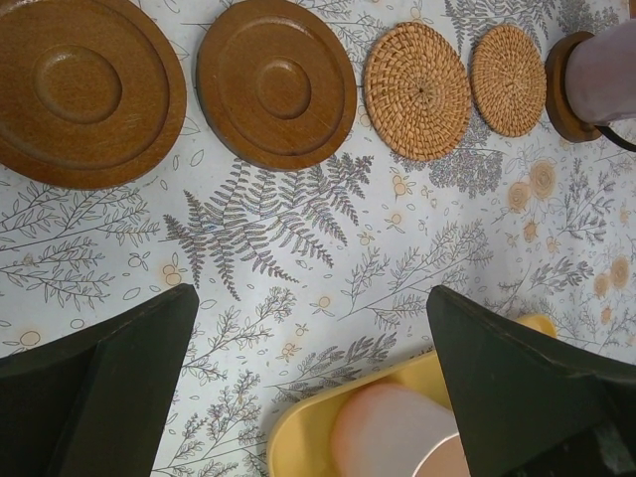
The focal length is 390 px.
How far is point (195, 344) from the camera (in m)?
0.24
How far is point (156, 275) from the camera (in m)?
0.23
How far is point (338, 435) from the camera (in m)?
0.27
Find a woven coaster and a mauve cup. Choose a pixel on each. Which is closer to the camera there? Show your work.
Woven coaster: pixel (415, 79), depth ≈ 30.2 cm
Mauve cup: pixel (392, 431), depth ≈ 23.9 cm
Comparison: 23.9 < 30.2
Closer to the camera: mauve cup
